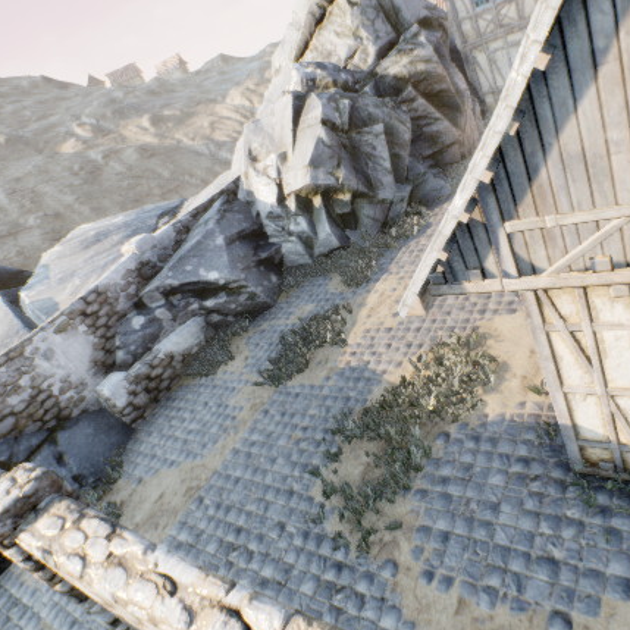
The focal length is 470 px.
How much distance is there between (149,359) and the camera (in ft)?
39.9

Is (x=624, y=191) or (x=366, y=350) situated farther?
(x=366, y=350)

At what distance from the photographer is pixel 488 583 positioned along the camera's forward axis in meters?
5.24

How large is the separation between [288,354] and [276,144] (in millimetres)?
7721

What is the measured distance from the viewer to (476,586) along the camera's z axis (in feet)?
17.3

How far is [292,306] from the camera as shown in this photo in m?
13.1

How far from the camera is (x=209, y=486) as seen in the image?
8823mm

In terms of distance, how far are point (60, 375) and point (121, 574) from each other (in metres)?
8.60

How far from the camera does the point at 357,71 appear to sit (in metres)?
15.0

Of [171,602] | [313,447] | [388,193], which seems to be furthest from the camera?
[388,193]

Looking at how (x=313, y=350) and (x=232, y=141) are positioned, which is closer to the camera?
(x=313, y=350)

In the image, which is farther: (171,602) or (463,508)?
(463,508)

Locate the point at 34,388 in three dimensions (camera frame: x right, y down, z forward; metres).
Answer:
(-5.96, 1.54, 10.89)

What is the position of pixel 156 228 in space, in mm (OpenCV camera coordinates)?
(-6037, -3420, 18788)

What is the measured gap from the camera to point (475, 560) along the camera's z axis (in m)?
5.51

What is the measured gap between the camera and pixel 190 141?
55.9 meters

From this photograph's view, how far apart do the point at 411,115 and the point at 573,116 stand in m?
13.0

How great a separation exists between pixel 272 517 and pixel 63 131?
7022 centimetres

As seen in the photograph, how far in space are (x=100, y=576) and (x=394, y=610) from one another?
3.34 m

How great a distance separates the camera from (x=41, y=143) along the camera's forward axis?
61.2m

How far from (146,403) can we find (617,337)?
10471 mm

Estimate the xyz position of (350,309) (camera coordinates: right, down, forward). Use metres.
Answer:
(0.90, -0.17, 11.27)

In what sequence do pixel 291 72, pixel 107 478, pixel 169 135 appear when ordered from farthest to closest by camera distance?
pixel 169 135 → pixel 291 72 → pixel 107 478
